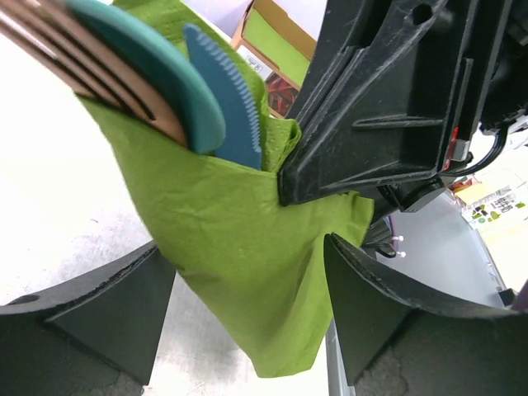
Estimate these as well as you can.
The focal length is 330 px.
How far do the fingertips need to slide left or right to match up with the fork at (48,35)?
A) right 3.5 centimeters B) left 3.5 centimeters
B)
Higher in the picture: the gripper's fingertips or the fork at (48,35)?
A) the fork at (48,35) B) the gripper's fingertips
A)
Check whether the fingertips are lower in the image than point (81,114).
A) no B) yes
B)
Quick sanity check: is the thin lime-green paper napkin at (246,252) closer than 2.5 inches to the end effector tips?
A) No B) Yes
B)
